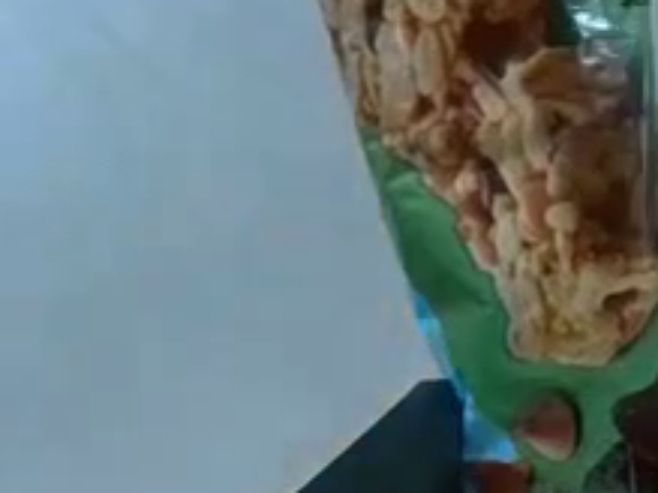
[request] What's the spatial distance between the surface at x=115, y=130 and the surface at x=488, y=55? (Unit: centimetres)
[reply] About 13.8 centimetres.
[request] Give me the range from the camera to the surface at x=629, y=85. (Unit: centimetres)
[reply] 7.8 centimetres or so.
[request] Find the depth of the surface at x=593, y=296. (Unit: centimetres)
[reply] I'd say 8.2 centimetres.
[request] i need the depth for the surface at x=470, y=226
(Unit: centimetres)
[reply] 8.4 centimetres from the camera.
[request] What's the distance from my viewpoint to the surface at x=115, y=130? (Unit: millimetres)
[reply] Close to 207 millimetres.
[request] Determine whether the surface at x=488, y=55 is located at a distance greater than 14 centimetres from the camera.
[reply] nope
